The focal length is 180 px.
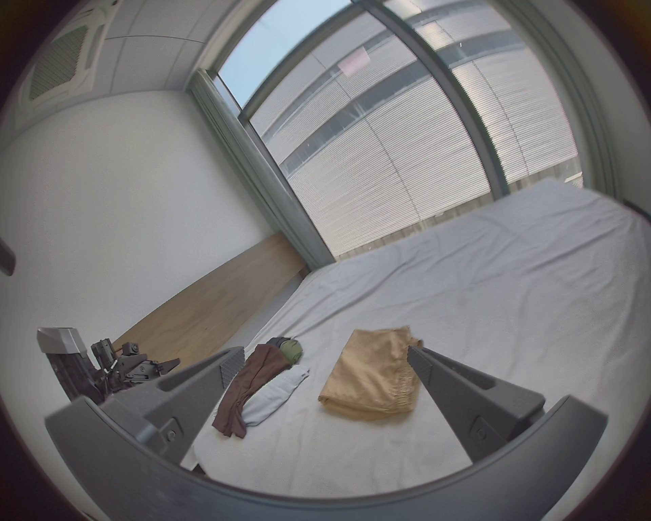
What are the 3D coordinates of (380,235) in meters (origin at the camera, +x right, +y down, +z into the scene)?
(0.427, -0.194, 1.324)

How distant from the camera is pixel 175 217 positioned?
3.091 ft

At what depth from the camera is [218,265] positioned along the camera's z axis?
110.0 cm

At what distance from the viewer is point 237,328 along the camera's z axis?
989 mm

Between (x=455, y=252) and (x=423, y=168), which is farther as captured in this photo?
(x=423, y=168)

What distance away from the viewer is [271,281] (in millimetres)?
1309

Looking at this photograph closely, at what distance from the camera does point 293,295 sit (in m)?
1.309

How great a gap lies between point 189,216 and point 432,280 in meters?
1.468

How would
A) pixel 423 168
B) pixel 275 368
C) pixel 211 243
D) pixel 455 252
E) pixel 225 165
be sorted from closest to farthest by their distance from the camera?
pixel 275 368 < pixel 455 252 < pixel 423 168 < pixel 211 243 < pixel 225 165

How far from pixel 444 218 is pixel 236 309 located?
1.514 m

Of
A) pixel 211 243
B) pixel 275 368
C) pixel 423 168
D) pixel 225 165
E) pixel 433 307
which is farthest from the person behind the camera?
pixel 225 165

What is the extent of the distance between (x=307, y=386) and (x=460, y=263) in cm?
69.1

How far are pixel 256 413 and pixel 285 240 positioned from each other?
4.341 ft

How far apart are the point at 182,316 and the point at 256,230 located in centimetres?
90.0

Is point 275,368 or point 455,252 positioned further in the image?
point 455,252

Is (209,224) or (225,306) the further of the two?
(209,224)

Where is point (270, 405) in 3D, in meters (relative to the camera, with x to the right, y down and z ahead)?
(-0.174, 0.457, 0.444)

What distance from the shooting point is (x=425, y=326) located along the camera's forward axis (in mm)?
438

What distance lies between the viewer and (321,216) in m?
1.469

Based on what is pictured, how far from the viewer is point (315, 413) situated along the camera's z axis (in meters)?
0.374

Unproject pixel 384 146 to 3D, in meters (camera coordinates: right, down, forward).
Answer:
(0.398, -0.768, 1.023)

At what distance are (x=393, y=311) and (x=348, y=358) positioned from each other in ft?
0.754

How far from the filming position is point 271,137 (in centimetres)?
132.5
